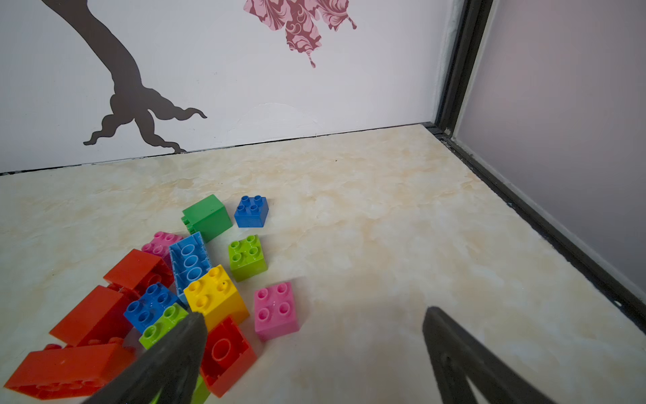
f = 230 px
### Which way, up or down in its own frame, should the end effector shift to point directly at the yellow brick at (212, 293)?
Down

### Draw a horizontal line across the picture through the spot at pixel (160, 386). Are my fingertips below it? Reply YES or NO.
NO

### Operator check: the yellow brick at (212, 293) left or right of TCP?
Left

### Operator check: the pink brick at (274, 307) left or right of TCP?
Left

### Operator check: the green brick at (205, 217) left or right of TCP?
Left

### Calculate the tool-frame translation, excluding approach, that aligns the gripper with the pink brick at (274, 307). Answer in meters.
Left 0.034 meters; down 0.072 meters

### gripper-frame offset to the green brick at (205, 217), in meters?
Left 0.124 meters; down 0.047 meters; forward 0.152 meters

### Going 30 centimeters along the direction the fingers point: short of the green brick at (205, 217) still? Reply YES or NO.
NO

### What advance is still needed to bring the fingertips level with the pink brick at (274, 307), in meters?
Roughly 0.064 meters

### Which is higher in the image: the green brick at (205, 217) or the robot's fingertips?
The green brick at (205, 217)

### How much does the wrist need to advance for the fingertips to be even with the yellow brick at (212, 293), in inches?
Roughly 2.5 inches

